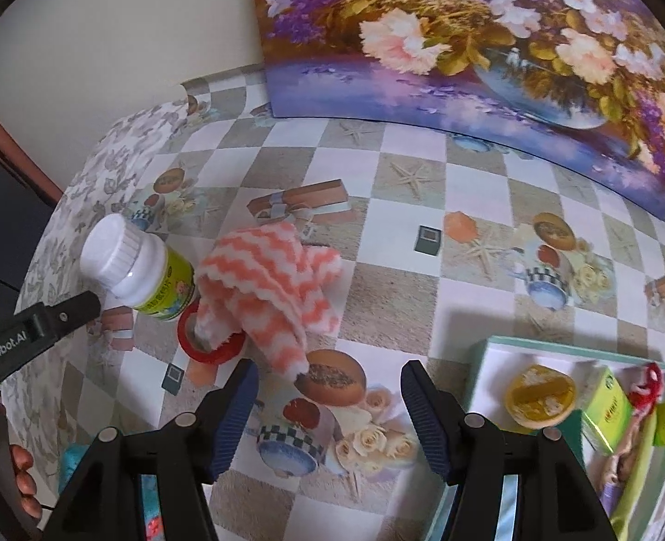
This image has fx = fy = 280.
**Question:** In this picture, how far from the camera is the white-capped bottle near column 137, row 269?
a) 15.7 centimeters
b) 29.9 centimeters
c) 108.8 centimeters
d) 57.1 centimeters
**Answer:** a) 15.7 centimeters

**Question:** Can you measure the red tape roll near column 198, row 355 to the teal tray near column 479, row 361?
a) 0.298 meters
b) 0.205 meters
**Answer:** b) 0.205 meters

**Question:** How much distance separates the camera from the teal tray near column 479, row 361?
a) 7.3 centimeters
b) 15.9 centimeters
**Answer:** b) 15.9 centimeters

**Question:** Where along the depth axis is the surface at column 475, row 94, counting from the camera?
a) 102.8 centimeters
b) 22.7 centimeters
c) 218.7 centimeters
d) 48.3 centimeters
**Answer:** b) 22.7 centimeters

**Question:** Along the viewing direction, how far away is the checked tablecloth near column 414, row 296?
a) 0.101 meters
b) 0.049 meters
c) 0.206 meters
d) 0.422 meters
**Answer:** c) 0.206 meters

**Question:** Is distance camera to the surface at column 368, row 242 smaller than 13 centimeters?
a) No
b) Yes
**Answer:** a) No

